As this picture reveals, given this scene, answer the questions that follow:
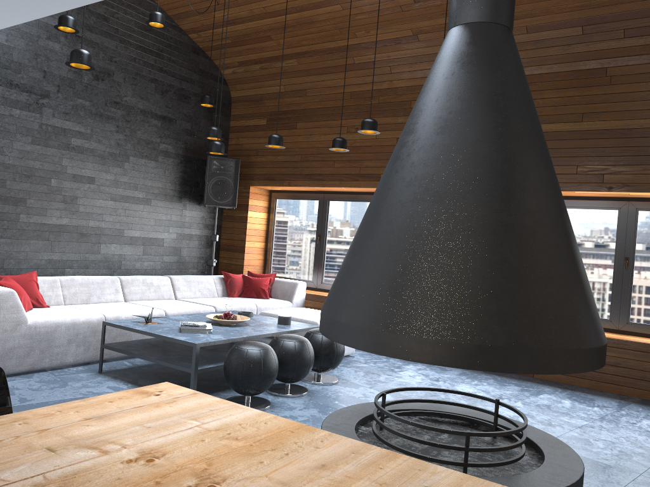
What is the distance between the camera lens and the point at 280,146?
563cm

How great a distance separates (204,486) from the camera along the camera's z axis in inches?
45.1

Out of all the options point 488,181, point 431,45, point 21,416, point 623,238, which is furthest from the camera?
point 431,45

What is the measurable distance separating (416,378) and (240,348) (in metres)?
2.08

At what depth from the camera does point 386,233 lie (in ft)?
7.19

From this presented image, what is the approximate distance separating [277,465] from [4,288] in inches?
150

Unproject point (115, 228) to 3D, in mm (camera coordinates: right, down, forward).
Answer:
(-2586, -169, 6938)

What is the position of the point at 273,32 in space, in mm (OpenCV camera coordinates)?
(-653, -2649, 7103)

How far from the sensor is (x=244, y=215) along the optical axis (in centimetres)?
821

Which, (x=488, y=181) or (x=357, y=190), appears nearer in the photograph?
(x=488, y=181)

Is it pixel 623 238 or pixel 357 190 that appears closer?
pixel 623 238

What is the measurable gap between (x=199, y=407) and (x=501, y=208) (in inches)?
49.2

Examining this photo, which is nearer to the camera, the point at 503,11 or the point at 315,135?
the point at 503,11

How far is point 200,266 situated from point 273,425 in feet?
22.3

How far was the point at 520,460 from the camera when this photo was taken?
2359 millimetres

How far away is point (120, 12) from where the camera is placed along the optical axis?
267 inches

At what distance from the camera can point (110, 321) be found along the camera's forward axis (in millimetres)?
4682

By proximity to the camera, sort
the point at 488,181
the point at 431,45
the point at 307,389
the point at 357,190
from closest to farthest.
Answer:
the point at 488,181 < the point at 307,389 < the point at 431,45 < the point at 357,190

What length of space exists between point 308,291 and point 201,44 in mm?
3730

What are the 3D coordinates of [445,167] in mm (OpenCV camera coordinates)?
(461, -285, 2148)

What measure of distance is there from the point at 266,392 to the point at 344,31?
14.3 ft

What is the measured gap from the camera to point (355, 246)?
7.71 feet

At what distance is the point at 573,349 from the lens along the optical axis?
1.96 metres
